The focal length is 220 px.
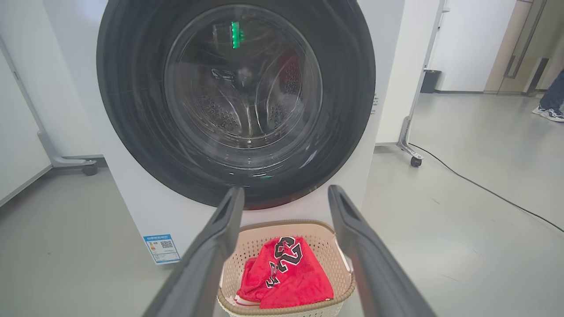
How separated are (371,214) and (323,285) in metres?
0.533

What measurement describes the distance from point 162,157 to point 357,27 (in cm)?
41.1

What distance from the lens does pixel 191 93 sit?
0.414 meters

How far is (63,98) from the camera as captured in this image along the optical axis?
0.812 meters

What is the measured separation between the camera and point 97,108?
0.375 m

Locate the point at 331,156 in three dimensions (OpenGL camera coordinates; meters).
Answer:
(0.102, 0.025, -0.452)

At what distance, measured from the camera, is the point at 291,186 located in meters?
0.473

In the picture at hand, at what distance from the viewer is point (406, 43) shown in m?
0.965

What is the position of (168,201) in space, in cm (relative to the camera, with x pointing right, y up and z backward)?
(-27.1, -7.9, -50.6)

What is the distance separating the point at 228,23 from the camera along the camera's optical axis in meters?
0.360

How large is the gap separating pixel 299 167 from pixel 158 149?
0.279m

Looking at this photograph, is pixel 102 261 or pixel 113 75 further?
pixel 102 261

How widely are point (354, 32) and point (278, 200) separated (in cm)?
34.8

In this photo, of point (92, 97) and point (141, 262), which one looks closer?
point (92, 97)

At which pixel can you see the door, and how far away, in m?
[131, 109], 0.366 m

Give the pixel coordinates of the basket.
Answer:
(325, 237)

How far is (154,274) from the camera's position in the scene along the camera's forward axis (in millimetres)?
516

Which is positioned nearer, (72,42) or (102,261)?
(72,42)

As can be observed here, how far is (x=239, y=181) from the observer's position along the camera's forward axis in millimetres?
458
